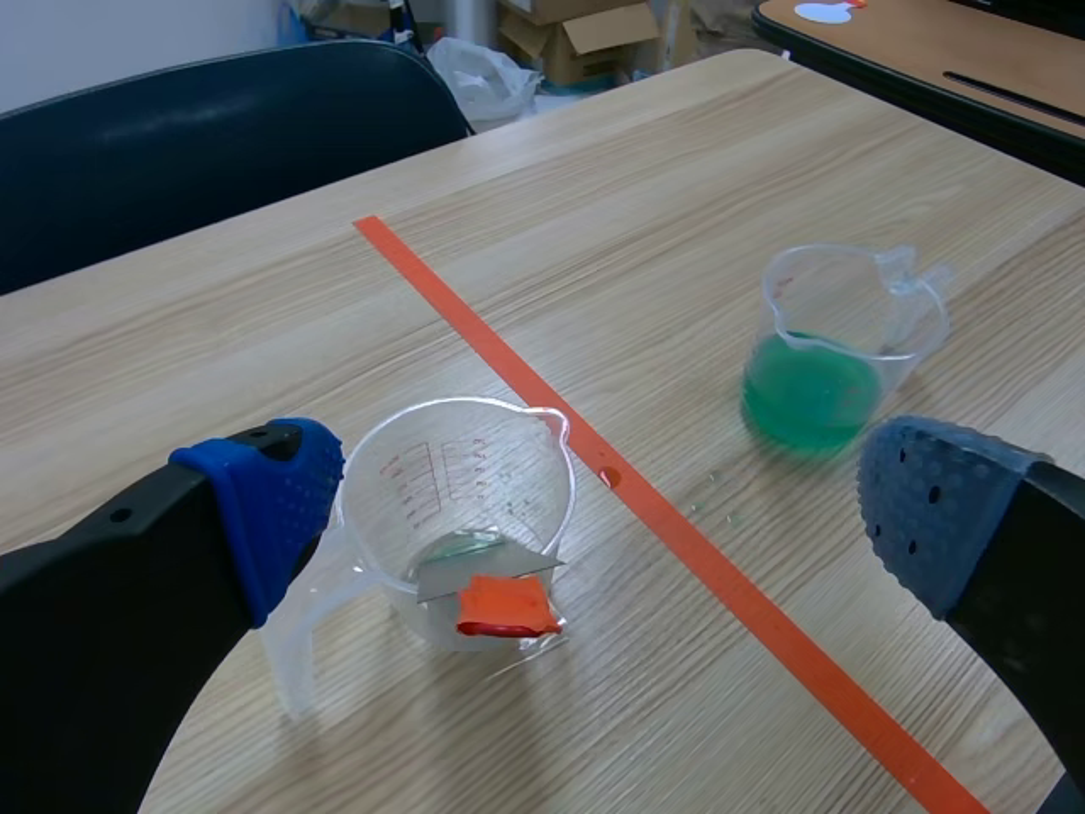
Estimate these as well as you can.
The strip located at <823, 677> and the green liquid located at <807, 397> sit about 13.9 cm from each other.
The width of the green liquid located at <807, 397> is 6.9 cm.
Of the green liquid located at <807, 397> and the strip located at <823, 677>, the one with the larger depth is the green liquid.
